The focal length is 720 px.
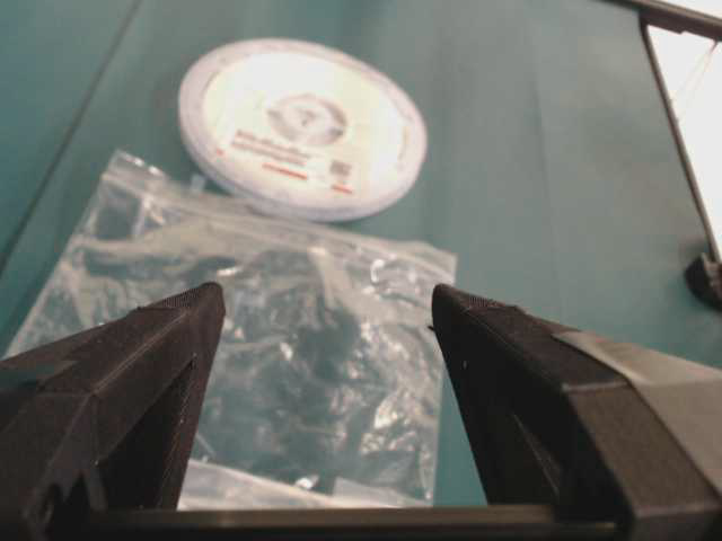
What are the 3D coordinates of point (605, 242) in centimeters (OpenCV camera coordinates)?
(17.9, -1.6, 50.0)

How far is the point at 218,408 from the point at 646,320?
0.282m

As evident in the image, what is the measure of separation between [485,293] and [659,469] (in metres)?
0.375

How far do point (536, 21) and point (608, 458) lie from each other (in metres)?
0.644

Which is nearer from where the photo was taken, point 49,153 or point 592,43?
point 49,153

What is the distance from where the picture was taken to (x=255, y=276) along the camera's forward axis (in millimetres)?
408

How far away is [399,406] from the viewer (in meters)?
0.381

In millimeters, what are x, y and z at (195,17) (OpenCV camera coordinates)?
(-115, -187, 540)

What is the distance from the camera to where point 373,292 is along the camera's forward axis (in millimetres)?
422

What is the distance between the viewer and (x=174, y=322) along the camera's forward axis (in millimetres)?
116

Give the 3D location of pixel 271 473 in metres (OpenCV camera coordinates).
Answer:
(-0.037, 0.100, 0.343)

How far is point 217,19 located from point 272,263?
0.764ft

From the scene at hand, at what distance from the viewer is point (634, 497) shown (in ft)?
0.230

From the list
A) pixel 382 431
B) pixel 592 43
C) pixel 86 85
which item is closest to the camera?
pixel 382 431

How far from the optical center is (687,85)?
0.651m

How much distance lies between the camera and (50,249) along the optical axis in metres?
0.387

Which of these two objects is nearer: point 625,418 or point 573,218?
point 625,418

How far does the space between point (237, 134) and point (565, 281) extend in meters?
0.234

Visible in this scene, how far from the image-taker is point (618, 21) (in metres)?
0.691

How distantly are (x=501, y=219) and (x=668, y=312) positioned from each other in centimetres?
12.6

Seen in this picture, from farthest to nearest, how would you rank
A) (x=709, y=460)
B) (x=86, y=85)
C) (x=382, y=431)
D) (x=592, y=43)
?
(x=592, y=43), (x=86, y=85), (x=382, y=431), (x=709, y=460)

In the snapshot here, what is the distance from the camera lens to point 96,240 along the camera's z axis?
0.396m

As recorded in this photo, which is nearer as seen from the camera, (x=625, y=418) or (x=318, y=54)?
(x=625, y=418)
